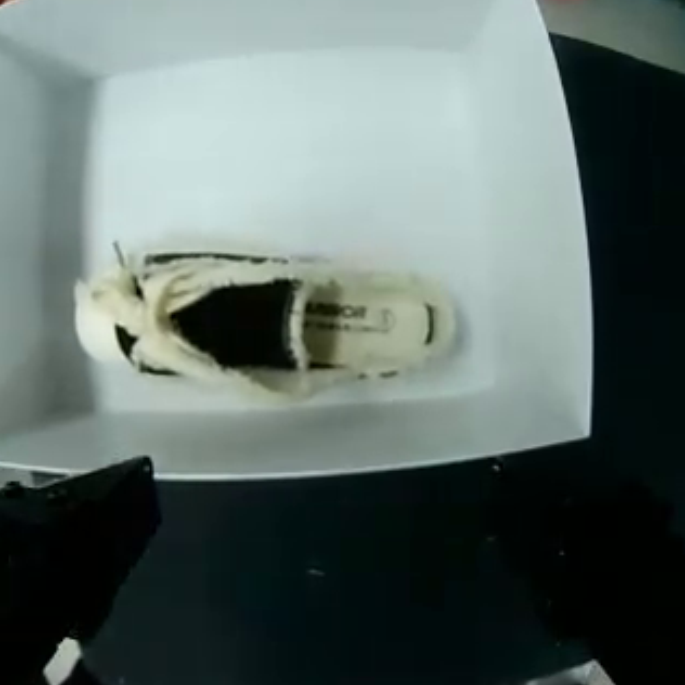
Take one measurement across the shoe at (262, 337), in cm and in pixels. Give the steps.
Physical size ≈ 8.1 cm
Endpoints: (257, 394), (270, 258)
Size in pixels = sqrt((270 - 257)^2 + (394 - 258)^2) = 137 px
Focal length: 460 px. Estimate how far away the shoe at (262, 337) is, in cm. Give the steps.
Distance from the camera = focal length * physical size / size in pixels = 460 * 8.1 / 137 = 27.2 cm
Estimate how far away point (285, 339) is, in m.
0.272
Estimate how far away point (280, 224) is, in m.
0.339
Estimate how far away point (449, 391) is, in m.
0.340
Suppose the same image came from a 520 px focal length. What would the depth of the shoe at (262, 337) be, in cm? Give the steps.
Distance from the camera = focal length * physical size / size in pixels = 520 * 8.1 / 137 = 30.7 cm
